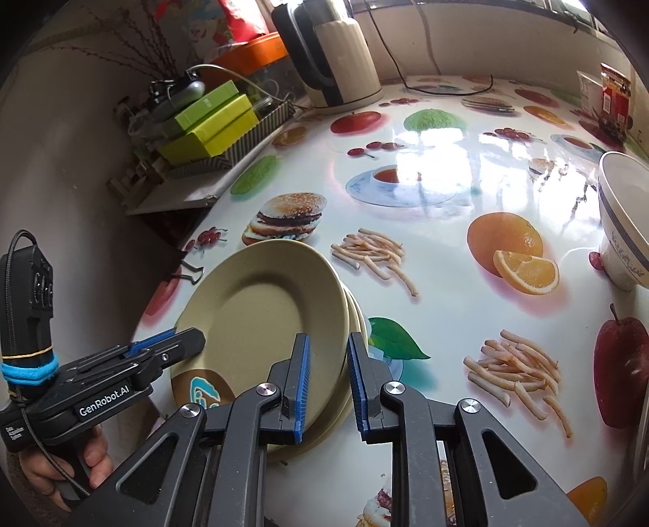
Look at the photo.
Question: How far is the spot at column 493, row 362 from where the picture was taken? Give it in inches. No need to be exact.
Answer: That's 4 inches.

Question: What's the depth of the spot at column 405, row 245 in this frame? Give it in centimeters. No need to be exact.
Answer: 18 centimeters or so.

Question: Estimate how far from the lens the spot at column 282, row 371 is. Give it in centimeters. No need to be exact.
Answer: 9 centimeters.

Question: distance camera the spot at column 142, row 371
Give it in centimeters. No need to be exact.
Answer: Maybe 10 centimeters.

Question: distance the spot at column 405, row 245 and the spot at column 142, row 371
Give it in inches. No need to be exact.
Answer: I'd say 8 inches.

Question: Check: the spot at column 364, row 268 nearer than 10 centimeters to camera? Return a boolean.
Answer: false

